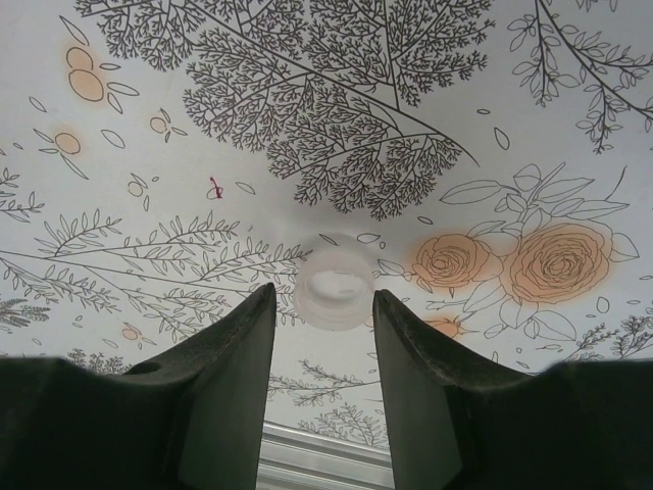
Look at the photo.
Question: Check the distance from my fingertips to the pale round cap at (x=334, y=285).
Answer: About 20 mm.

